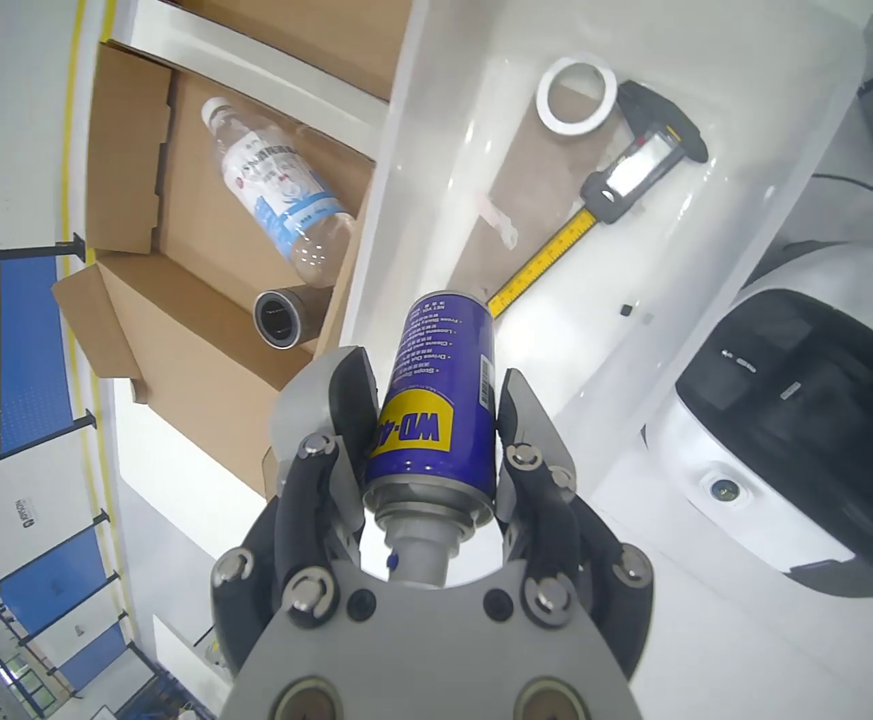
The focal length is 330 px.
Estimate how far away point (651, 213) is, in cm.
22.0
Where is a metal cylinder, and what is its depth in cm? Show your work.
Location: (279, 318)
Endpoints: (290, 287), (298, 345)
Size in pixels = √((298 - 290)² + (345 - 287)²) = 59 px
Real size ≈ 4.8 cm
Depth = focal length · real size / size in pixels = 330 · 4.8 / 59 = 26.8 cm
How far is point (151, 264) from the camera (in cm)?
37.4
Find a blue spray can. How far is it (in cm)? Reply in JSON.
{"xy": [441, 401], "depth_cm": 11.2}
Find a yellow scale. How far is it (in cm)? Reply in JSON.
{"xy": [633, 178], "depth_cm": 20.5}
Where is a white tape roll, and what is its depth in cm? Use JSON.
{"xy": [575, 95], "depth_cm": 20.8}
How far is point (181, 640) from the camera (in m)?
1.580
